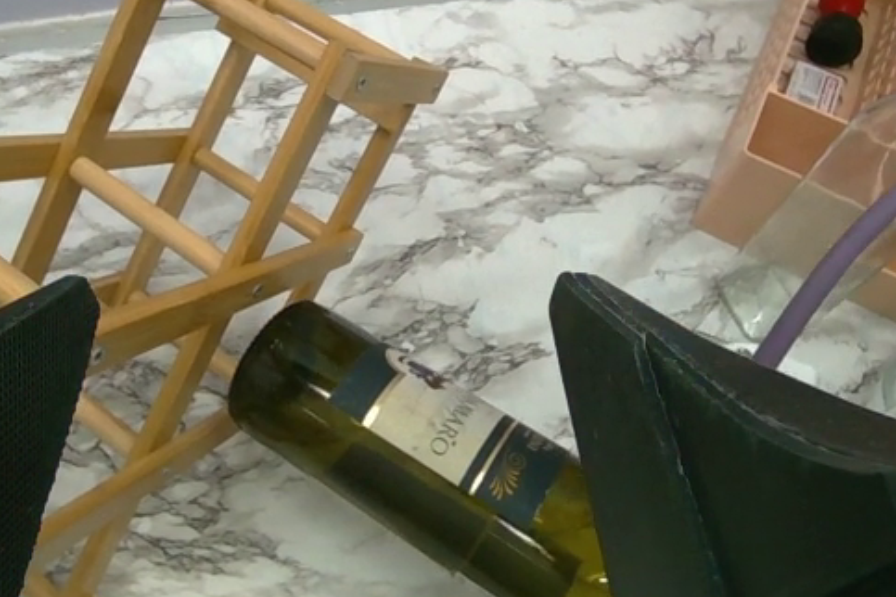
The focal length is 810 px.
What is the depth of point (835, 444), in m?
0.07
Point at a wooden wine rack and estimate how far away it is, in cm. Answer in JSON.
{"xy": [357, 76], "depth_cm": 33.1}
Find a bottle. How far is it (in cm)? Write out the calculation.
Position in the image: (438, 466)
Opposite edges: (399, 535), (481, 402)
Apparent size = sqrt((481 - 399)**2 + (535 - 402)**2) = 156 px
Actual size ~ 6.7 cm
Distance from the camera = focal length * actual size / apparent size = 810 * 6.7 / 156 = 34.8 cm
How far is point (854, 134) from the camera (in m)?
0.41
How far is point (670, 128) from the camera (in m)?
0.63
